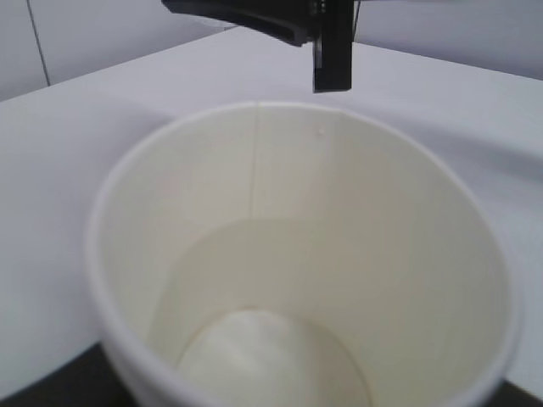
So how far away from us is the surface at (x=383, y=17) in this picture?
0.632 m
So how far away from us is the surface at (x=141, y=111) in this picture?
0.381 m
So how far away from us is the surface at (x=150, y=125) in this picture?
0.358 m
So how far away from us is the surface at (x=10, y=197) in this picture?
0.263 m
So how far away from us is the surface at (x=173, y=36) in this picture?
0.562 m
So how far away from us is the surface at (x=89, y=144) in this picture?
0.324 m
